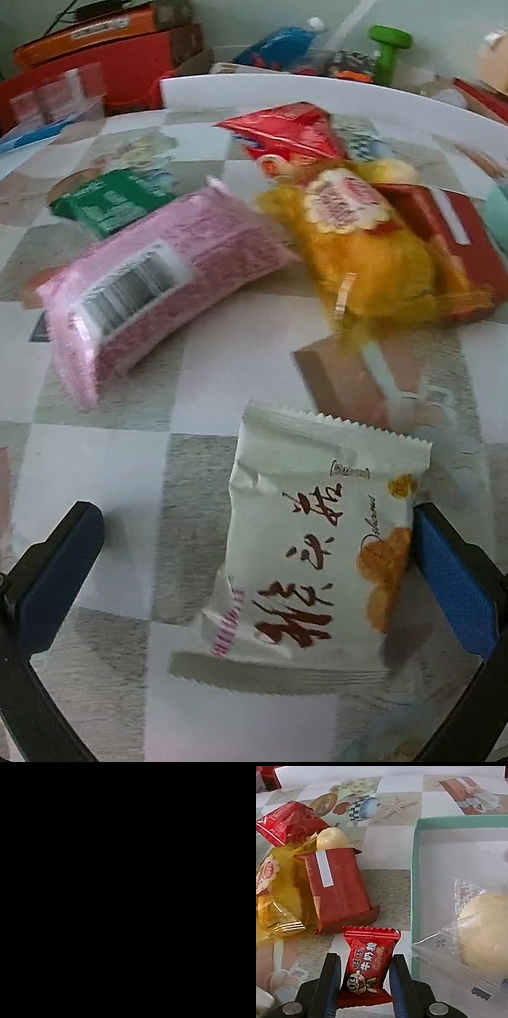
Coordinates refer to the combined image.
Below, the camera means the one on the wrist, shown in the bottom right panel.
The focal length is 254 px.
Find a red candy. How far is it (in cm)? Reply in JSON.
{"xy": [367, 966], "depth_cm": 11.5}
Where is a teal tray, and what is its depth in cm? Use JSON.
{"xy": [415, 868], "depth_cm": 20.2}
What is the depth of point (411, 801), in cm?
29.7
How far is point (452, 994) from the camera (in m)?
0.150
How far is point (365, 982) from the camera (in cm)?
11.3
